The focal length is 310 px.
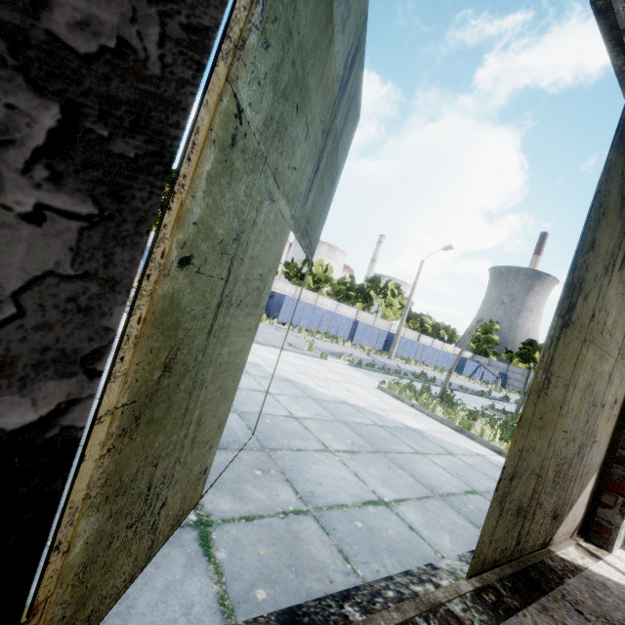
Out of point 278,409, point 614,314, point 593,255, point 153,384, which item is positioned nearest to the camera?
point 153,384

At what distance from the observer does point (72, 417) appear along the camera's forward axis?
60 cm

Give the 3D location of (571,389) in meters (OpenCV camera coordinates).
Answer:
(2.35, 0.70, 2.84)

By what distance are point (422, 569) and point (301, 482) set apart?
4.08 ft

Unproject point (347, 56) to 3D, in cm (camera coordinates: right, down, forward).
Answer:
(24, -181, 221)

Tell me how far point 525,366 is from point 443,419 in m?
51.8

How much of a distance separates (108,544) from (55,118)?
4.68ft

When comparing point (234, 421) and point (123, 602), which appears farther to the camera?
point (234, 421)

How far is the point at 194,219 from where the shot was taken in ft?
3.42

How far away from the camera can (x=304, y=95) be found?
1644 millimetres

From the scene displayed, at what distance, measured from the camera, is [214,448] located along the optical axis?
2.18 meters

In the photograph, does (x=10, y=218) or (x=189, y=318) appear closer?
(x=10, y=218)

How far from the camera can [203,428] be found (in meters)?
1.82

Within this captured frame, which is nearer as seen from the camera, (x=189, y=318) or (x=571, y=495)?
(x=189, y=318)

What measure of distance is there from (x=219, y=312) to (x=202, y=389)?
43cm

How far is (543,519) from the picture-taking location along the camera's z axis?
3.06 m

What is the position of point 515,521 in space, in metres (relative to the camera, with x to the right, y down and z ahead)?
(1.74, 1.80, 2.68)

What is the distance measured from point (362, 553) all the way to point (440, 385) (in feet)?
54.2

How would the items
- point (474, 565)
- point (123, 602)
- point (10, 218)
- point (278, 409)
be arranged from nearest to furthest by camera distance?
1. point (10, 218)
2. point (123, 602)
3. point (474, 565)
4. point (278, 409)

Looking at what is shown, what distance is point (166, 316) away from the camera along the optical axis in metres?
1.07

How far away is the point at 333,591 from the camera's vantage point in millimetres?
2029

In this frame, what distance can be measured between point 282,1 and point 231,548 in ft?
9.55

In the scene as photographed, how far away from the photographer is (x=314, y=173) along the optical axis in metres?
2.40
